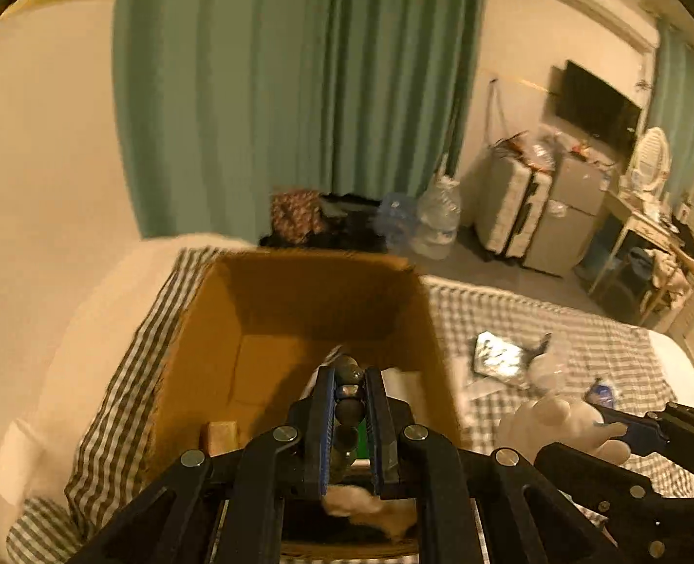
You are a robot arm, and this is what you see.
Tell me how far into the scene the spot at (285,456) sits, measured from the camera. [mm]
I'd estimate 63 millimeters.

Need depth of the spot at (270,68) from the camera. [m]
Roughly 0.966 meters from the viewpoint.

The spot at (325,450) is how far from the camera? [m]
Roughly 0.066 meters.

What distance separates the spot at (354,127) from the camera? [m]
It's about 1.776 meters away.

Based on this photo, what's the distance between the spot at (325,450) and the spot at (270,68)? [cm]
It's about 132.3 centimeters.

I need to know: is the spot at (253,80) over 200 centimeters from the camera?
no

